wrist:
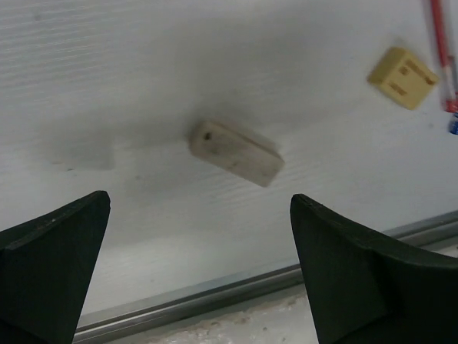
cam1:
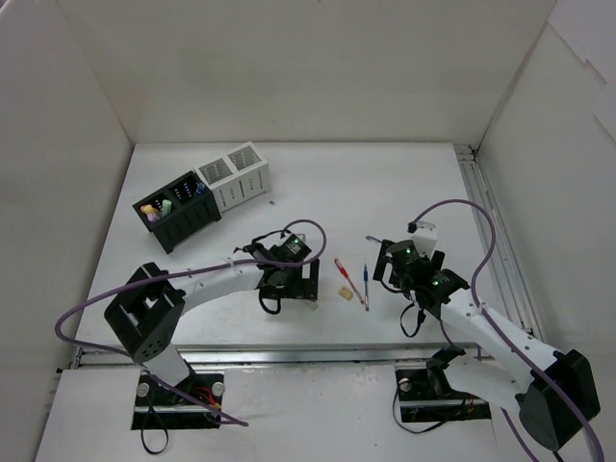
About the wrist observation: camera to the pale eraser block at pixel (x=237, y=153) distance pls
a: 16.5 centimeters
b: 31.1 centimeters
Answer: a
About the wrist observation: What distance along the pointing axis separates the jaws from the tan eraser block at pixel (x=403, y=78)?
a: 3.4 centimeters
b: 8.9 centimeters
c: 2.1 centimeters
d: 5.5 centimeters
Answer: d
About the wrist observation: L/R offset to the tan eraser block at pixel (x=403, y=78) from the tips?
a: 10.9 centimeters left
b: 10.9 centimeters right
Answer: b
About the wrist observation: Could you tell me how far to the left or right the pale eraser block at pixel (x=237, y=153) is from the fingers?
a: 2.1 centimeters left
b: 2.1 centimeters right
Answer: b
